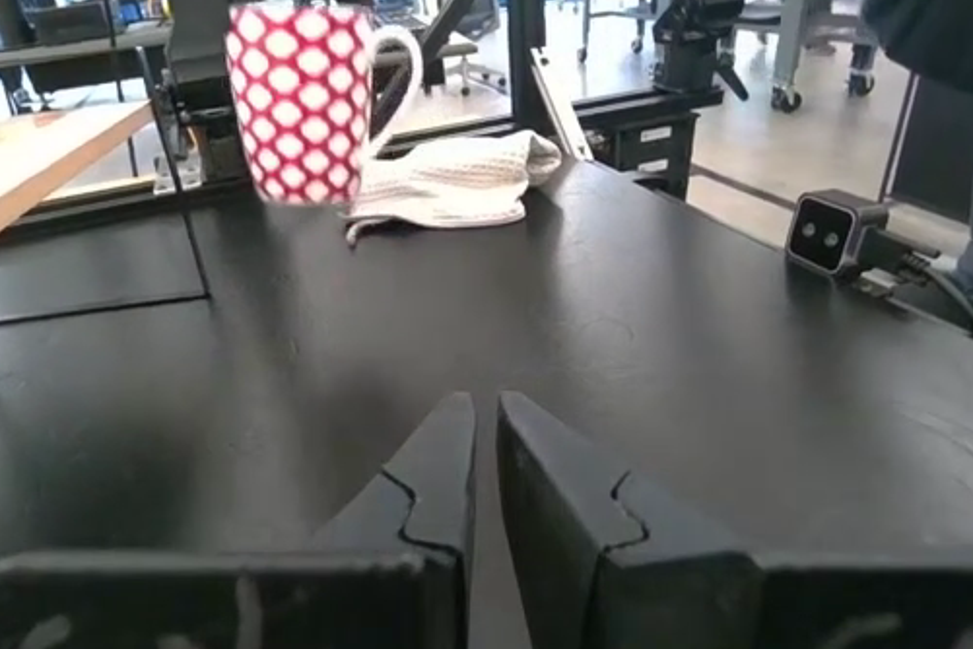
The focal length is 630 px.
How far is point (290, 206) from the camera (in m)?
0.644
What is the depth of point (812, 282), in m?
0.412
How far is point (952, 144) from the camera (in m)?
2.019
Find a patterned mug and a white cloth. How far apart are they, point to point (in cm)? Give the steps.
Patterned mug: pixel (300, 49), depth ≈ 33.4 cm
White cloth: pixel (455, 183), depth ≈ 56.8 cm
Difference across the image ≈ 9.6 cm
Depth difference = 56.8 - 33.4 = 23.4 cm
Straight-line distance = √(difference across the image² + depth difference²) = √(9.6² + 23.4²) = 25.3 cm
